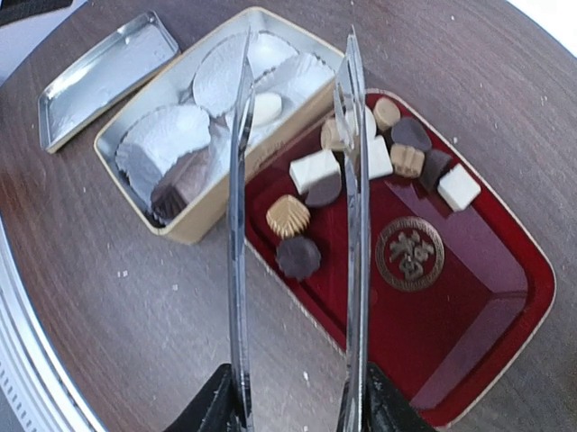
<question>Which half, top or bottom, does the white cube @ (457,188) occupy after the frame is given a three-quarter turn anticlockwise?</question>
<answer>bottom</answer>
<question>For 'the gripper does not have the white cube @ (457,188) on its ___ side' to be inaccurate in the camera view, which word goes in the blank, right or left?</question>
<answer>right</answer>
